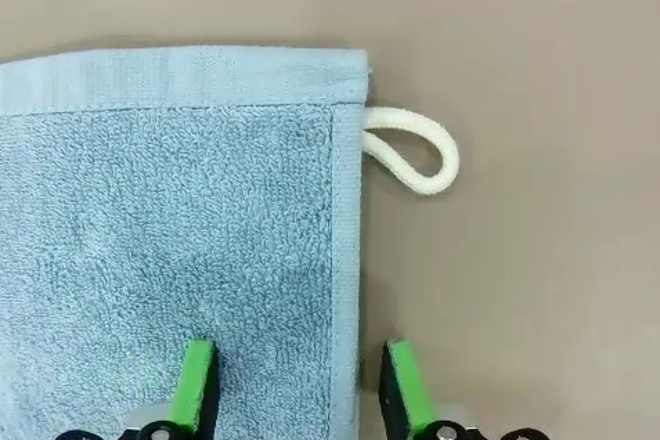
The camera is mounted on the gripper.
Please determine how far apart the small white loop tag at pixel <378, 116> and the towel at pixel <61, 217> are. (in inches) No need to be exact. approx 4 in
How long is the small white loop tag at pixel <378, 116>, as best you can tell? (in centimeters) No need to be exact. My estimate is 3 cm.
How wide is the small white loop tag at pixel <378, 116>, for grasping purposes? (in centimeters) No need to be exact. Approximately 2 cm.
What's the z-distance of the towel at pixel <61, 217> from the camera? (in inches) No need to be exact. Roughly 6 in from the viewpoint.
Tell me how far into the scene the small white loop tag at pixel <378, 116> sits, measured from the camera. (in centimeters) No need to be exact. It's about 13 cm away.
